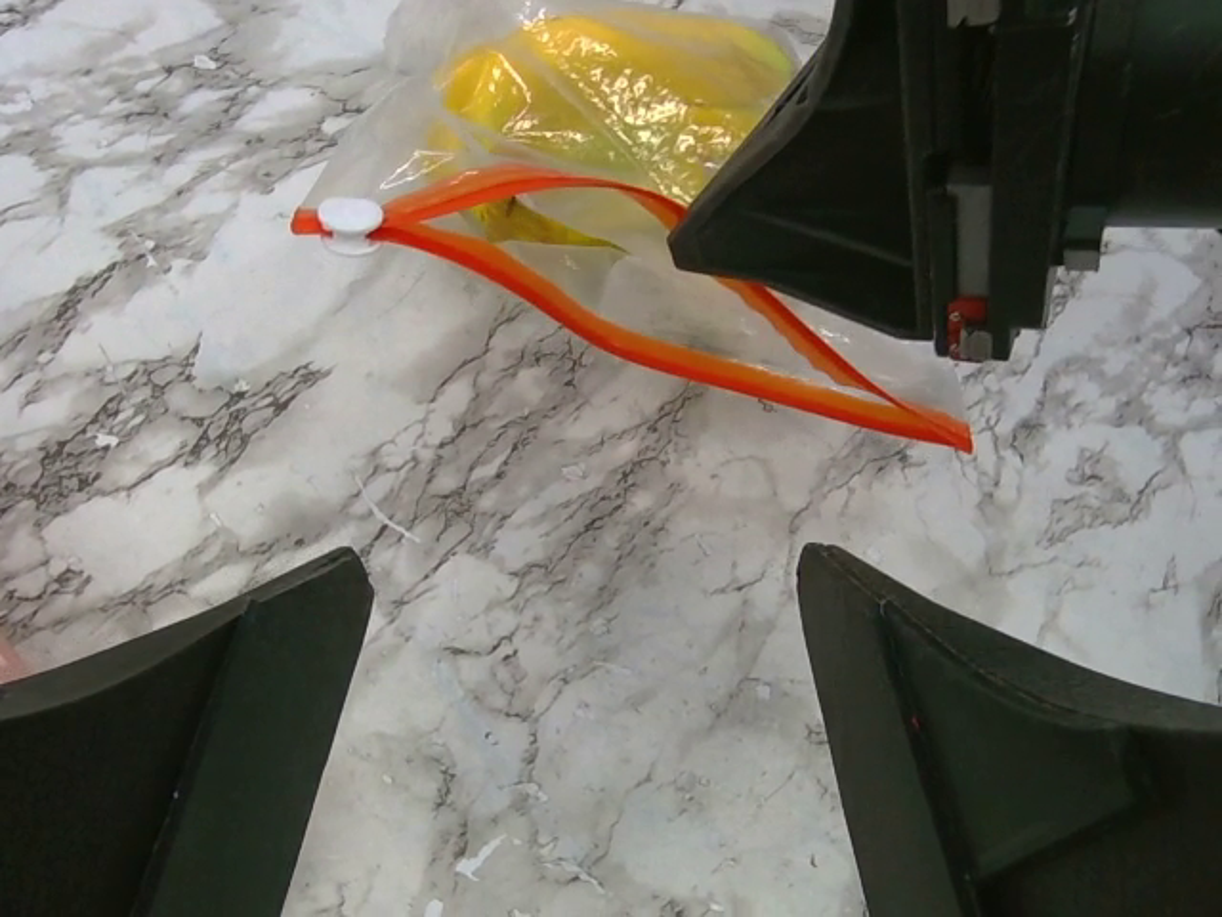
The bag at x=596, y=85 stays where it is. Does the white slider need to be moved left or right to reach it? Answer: right
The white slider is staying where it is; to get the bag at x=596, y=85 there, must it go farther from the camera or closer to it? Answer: closer
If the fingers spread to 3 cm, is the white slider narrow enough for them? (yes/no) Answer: yes
